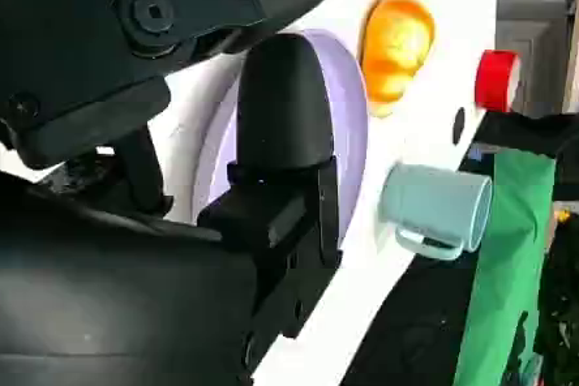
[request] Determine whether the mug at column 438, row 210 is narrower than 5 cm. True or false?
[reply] false
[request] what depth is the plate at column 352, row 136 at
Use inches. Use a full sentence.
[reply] The plate at column 352, row 136 sits 16.0 in from the camera.
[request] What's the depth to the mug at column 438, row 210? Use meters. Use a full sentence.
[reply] The mug at column 438, row 210 appears at a camera distance of 0.511 m.
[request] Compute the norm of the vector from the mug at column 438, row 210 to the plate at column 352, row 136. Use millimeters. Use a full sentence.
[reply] Measured point to point, the mug at column 438, row 210 and the plate at column 352, row 136 are 165 mm apart.
